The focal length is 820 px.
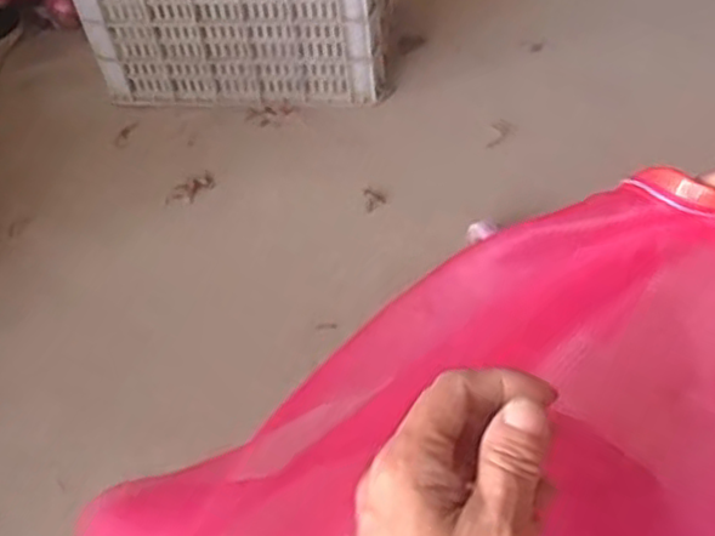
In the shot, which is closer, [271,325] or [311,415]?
[311,415]

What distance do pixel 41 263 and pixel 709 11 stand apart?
4.057 feet

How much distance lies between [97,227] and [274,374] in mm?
413

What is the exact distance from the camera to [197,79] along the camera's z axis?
55.74 inches

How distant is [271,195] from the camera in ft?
4.24

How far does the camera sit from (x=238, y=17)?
4.257ft

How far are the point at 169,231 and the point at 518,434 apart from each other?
102.4cm

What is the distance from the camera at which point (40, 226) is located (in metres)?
1.31

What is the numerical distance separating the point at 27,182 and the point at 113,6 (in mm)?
331

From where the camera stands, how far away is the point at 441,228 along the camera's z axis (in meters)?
1.22

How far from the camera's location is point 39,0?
65.67 inches

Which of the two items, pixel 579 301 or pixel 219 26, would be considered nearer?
pixel 579 301

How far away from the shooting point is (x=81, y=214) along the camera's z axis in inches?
51.71

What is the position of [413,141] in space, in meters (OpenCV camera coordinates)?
(0.090, -0.206, 1.324)

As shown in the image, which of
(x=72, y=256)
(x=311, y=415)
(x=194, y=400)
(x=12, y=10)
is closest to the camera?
(x=311, y=415)

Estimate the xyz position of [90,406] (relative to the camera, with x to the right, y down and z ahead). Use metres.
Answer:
(-0.343, 0.178, 1.066)

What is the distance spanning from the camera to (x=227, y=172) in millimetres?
1334

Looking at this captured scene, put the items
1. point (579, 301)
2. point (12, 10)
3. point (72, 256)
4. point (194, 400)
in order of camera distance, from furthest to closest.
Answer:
point (12, 10) → point (72, 256) → point (194, 400) → point (579, 301)

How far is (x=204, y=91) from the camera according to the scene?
1.43 metres

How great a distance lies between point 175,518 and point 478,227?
2.309 ft

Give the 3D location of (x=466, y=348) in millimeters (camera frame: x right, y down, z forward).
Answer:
(66, 49, 507)

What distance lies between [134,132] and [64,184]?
0.15 meters

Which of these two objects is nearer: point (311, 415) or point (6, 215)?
point (311, 415)
